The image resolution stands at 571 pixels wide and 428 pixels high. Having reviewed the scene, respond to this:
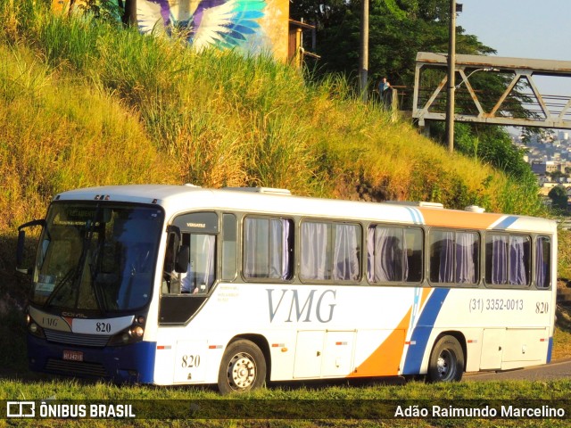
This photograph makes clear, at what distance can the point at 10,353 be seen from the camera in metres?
15.4

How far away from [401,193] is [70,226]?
16.4 m

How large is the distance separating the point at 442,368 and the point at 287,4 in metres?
26.2

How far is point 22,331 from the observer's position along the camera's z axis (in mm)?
15852

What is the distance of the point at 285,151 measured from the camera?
23.8 m

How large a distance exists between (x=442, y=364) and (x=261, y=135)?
8390 mm

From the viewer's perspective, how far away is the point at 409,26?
1983 inches

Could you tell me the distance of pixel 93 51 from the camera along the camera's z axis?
23484mm

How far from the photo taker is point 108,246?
1303 cm

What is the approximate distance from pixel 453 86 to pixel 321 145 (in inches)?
325

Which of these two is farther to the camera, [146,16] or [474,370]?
[146,16]

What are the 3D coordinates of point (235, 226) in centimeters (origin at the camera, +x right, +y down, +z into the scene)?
(-64, 17, 1382)

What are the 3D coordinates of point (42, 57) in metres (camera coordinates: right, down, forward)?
(-5.23, -3.37, 23.06)

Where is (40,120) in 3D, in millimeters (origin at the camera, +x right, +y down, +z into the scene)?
(-4385, -1669, 19188)

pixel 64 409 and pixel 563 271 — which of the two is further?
pixel 563 271

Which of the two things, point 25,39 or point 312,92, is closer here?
point 25,39

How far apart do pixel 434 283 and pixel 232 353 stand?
477 cm

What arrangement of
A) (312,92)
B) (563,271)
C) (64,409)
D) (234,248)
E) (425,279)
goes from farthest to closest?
1. (563,271)
2. (312,92)
3. (425,279)
4. (234,248)
5. (64,409)

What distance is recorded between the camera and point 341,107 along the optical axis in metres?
29.3

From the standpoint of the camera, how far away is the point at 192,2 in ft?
126

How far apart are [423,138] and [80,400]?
23.9 meters

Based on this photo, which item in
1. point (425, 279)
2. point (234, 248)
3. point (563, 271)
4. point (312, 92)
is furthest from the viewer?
point (563, 271)

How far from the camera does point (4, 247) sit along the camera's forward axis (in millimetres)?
16750
